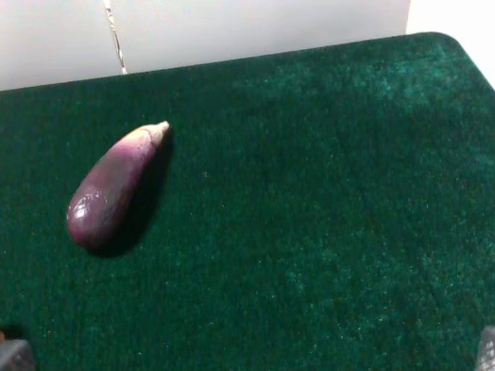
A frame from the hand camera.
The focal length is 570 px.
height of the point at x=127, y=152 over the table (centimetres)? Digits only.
3.6

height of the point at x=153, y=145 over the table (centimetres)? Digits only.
2.0

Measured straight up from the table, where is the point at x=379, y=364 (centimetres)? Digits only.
0.0

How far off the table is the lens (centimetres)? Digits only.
37.2

